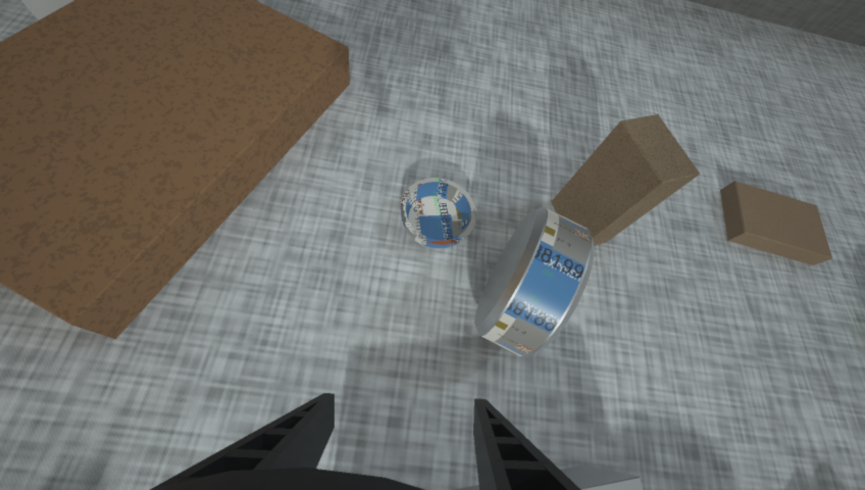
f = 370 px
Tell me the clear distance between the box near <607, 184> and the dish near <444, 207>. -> 72 mm.
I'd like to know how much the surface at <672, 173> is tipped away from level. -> 1°.
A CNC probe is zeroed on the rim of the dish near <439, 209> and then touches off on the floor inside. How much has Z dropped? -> 14 mm.
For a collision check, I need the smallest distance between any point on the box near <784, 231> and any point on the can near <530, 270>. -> 177 mm.
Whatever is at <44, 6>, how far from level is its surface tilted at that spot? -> 90°.
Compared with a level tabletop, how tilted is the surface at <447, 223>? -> 0°.
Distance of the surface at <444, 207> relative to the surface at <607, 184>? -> 113 mm.
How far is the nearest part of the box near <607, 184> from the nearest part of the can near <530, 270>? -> 32 mm.
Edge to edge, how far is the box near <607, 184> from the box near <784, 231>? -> 117 mm.
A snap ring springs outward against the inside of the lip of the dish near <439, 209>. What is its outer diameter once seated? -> 48 mm.
